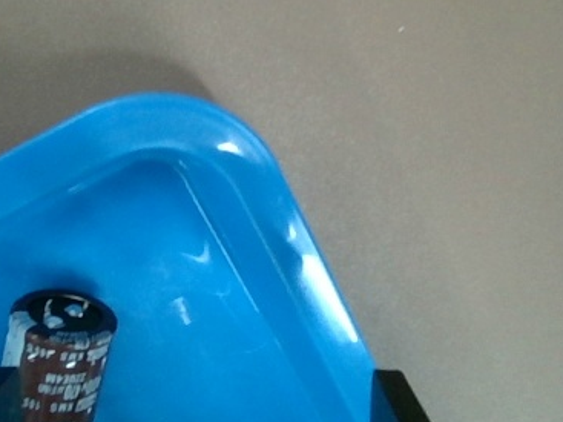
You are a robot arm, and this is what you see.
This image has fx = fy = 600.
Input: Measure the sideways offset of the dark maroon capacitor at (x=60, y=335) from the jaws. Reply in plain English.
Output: It's 3.6 cm left.
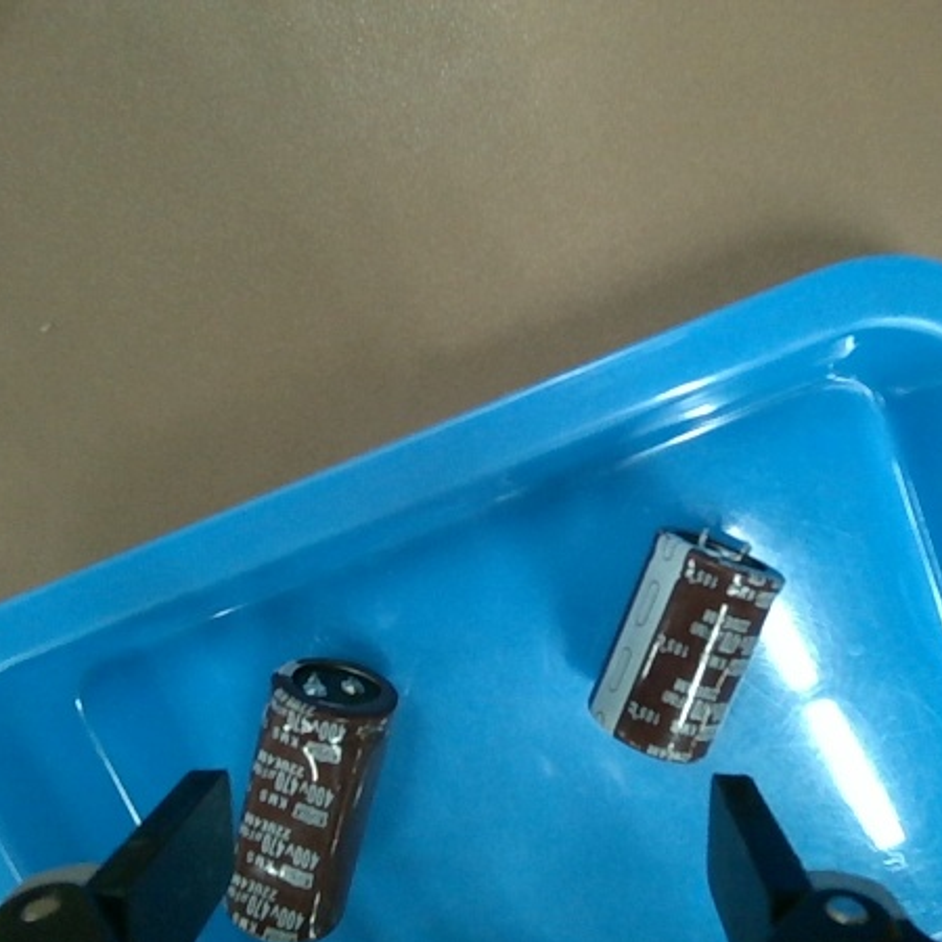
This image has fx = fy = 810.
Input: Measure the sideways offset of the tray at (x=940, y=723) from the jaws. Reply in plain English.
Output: It's 11.6 cm right.
